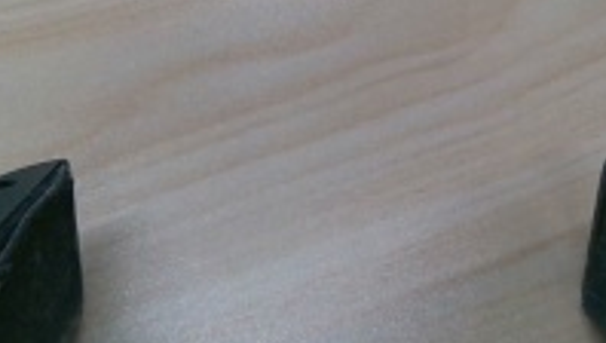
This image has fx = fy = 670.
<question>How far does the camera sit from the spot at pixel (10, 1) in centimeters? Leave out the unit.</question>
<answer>12.8</answer>
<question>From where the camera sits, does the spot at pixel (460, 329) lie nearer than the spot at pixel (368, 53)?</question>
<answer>Yes.</answer>
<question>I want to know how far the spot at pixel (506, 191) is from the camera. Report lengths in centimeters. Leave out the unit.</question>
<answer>11.5</answer>
